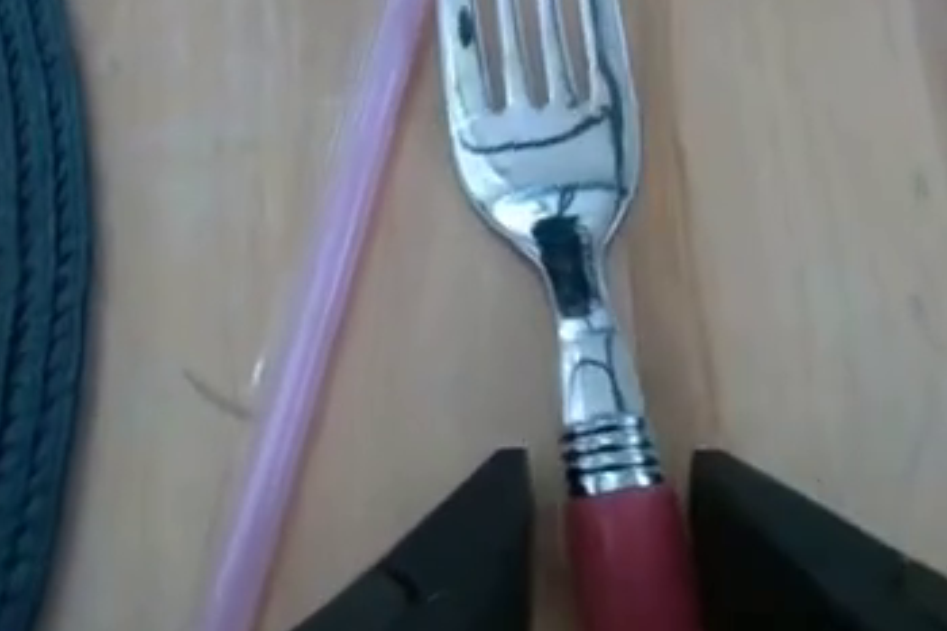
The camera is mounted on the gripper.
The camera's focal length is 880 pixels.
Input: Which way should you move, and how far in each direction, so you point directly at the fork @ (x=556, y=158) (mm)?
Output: 6 millimeters to the left, 40 millimeters up
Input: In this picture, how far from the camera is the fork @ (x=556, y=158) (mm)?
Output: 97 millimeters
